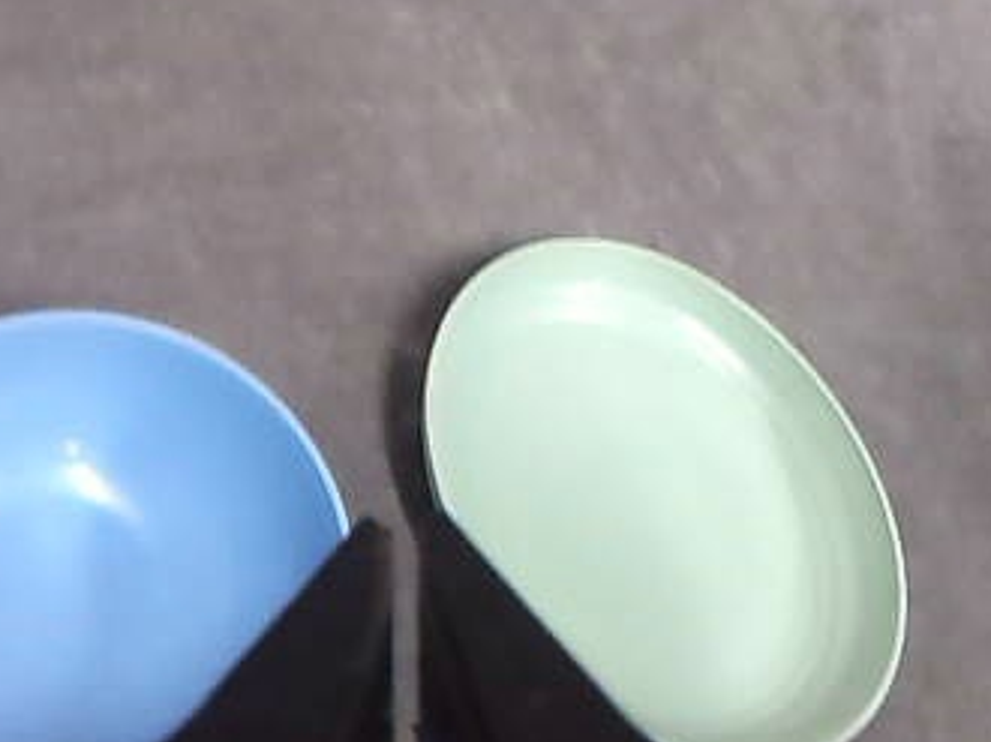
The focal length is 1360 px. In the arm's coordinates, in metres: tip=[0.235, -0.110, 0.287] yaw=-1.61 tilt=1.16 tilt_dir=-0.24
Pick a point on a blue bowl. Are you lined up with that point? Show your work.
Blue bowl: pixel (67, 512)
Where the gripper would land if lowered straight down: below the picture
Gap right in the picture ≈ 0.005 m
Gap up in the picture ≈ 0.148 m
Picture right, in the arm's axes = (cos(yaw), sin(yaw)) = (cos(-1.61), sin(-1.61)) = (-0.039, -0.999)
Picture up, in the arm's axes = (-sin(yaw), cos(yaw)) = (0.999, -0.039)
Move = gap right × picture right + gap up × picture up = 0.005 × (-0.039, -0.999) + 0.148 × (0.999, -0.039) = (0.148, -0.011) m
Target = tip + move = (0.235, -0.110) + (0.148, -0.011) = (0.383, -0.121) m
Length of the move = √(0.148² + (-0.011)²) = 0.148 m
Lined up (within 0.02 m)? 0.148 ≥ 0.02, so no
